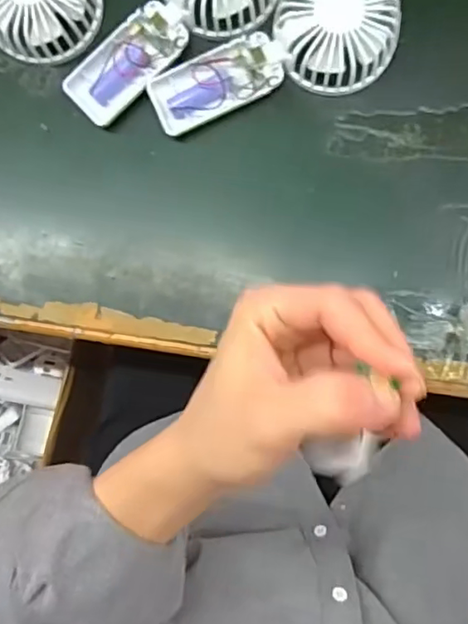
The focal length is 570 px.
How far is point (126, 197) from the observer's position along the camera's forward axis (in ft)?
1.414

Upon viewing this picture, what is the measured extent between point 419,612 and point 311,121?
1.261 feet

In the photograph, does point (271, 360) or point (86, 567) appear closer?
point (271, 360)

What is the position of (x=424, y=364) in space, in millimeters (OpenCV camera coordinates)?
(138, 38, 408)

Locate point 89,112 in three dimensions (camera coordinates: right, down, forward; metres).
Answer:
(-0.107, -0.147, 0.431)

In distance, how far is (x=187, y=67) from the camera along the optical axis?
16.67 inches

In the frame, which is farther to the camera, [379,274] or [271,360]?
[379,274]

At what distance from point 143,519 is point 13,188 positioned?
28.4 cm

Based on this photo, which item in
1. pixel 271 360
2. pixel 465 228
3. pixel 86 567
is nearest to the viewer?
pixel 271 360

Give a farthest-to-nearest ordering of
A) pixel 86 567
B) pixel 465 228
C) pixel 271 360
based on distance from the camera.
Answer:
pixel 465 228
pixel 86 567
pixel 271 360

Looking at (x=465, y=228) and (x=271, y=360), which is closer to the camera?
(x=271, y=360)

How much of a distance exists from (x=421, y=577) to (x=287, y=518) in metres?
0.118

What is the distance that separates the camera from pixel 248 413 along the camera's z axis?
222 millimetres

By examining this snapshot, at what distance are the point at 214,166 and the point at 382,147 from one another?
0.124m

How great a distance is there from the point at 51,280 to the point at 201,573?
249 mm

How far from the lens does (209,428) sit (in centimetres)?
24.6

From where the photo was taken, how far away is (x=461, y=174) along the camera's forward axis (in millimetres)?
419

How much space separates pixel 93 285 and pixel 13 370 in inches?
13.55

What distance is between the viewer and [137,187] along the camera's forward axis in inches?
16.93

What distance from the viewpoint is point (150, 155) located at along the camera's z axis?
1.410 feet

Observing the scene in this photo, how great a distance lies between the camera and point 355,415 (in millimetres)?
208

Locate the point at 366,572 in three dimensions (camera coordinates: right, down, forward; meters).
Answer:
(0.108, 0.213, 0.453)

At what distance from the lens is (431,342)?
40.9 centimetres
